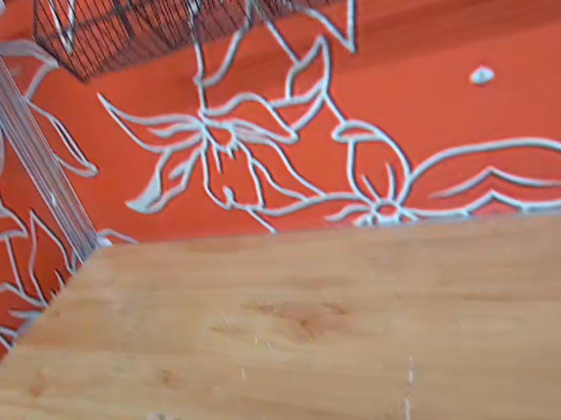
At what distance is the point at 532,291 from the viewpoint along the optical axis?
20.36 inches

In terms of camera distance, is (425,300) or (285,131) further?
(285,131)

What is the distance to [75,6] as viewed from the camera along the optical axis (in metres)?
0.679

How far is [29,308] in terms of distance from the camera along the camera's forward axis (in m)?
0.804

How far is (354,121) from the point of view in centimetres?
65.8

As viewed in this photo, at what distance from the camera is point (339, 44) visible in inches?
24.38

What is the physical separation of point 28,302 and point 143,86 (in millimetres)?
362

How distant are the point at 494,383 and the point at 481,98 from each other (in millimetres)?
280

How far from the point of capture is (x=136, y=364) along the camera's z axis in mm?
597

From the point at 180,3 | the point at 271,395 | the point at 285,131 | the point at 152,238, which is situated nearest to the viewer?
the point at 271,395

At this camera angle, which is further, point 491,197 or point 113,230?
point 113,230

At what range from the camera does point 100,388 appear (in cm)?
58.3

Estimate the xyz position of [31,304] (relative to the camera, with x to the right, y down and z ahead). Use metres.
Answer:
(-0.394, 0.139, 0.809)

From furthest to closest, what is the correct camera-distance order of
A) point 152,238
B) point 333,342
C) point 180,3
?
1. point 152,238
2. point 180,3
3. point 333,342

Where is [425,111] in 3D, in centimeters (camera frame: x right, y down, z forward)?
(14.8, -9.3, 62.6)

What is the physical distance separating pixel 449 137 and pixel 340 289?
0.626 ft

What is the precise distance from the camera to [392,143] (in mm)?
657

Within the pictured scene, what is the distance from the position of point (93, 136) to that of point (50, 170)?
0.108 metres

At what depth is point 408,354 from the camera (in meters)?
0.495

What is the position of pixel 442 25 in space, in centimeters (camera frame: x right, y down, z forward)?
(14.9, -16.1, 58.1)

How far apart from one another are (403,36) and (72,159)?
511 millimetres

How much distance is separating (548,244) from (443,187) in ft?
0.438

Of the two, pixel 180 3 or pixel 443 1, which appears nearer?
pixel 443 1
